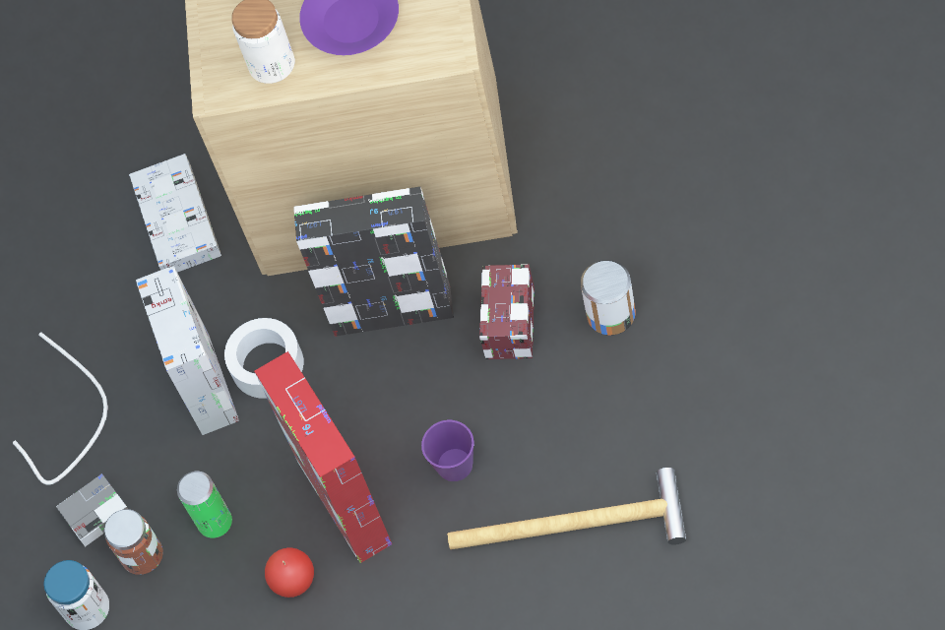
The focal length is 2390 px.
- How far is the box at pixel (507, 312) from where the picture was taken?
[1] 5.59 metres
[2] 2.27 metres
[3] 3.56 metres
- 3
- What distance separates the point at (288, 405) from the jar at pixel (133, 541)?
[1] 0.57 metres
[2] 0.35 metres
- 2
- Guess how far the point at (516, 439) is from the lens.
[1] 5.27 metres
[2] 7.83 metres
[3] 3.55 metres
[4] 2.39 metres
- 3
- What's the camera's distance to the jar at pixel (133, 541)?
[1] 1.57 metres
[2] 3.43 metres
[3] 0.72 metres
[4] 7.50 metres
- 2
